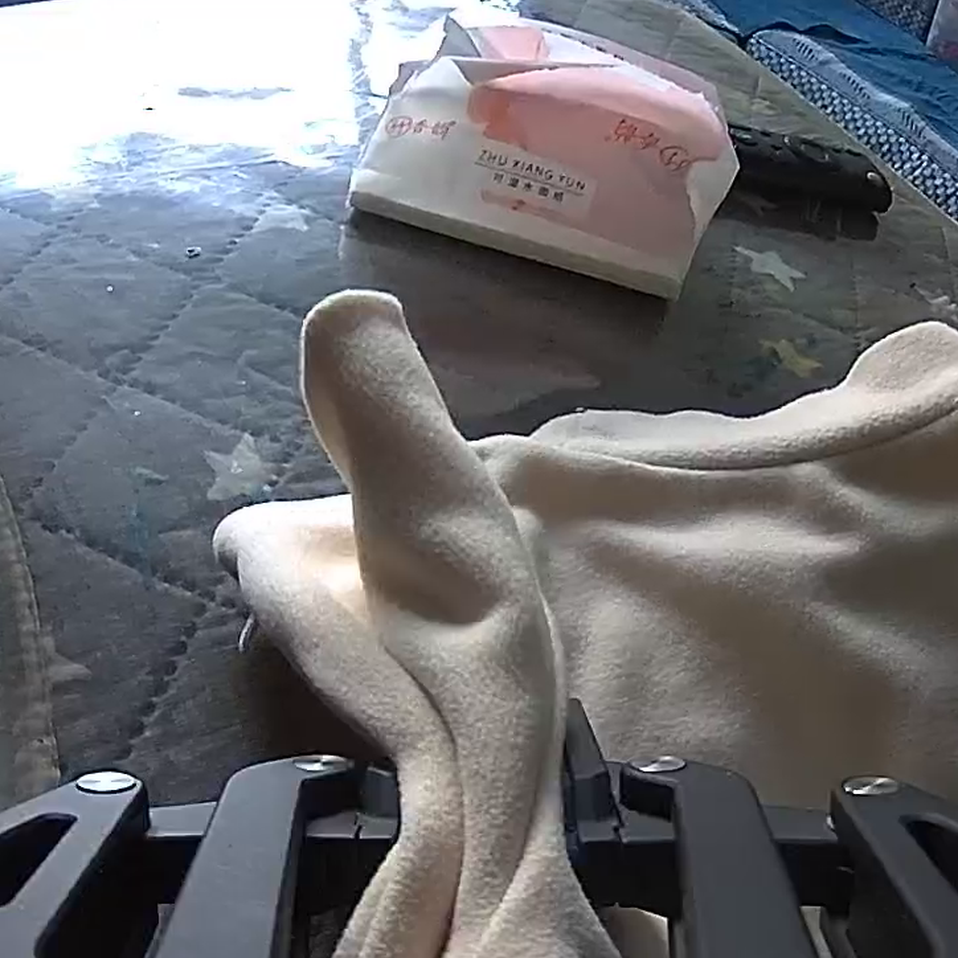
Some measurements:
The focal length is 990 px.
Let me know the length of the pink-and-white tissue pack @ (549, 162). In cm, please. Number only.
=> 11.6
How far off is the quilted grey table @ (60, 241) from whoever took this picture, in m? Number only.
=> 0.292
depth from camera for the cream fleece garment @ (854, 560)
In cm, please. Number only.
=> 18.9
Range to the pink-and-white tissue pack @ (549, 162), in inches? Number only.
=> 12.3
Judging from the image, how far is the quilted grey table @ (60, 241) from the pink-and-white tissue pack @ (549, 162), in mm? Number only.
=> 163
